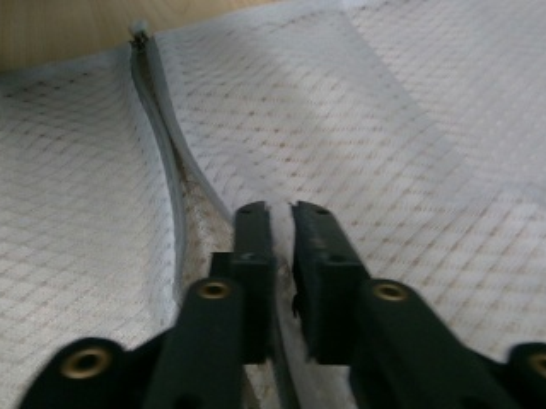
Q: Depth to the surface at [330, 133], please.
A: Around 15.0 cm.
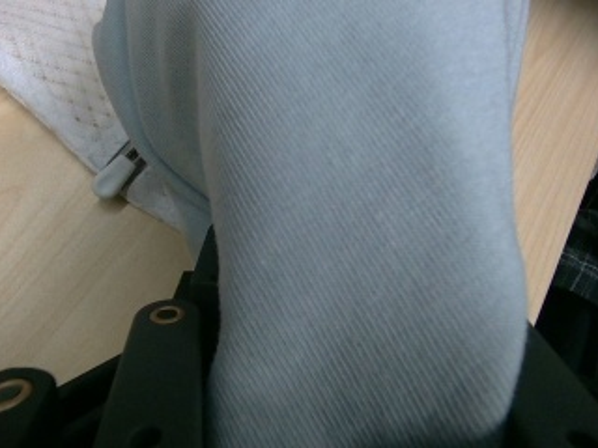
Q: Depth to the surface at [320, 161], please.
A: Around 6.5 cm.
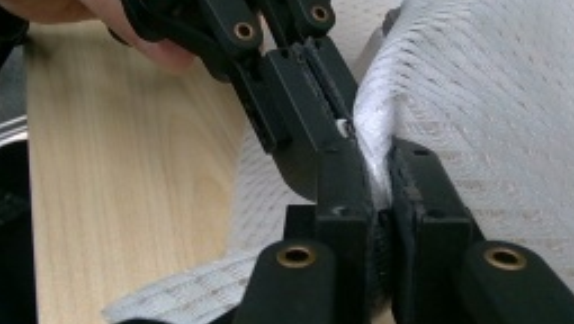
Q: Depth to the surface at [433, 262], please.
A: Around 7.3 cm.
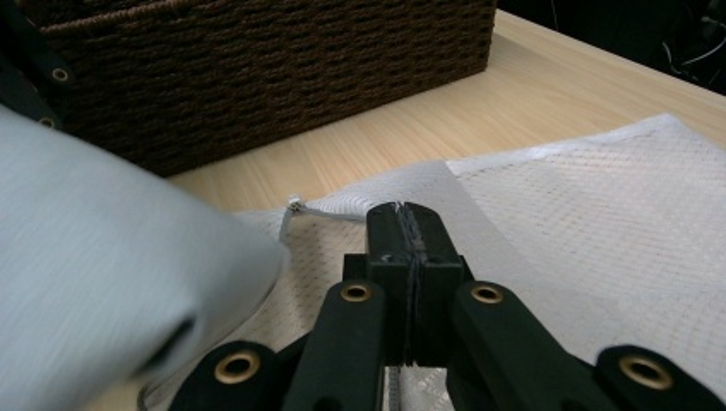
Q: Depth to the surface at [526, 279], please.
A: Around 20.6 cm.
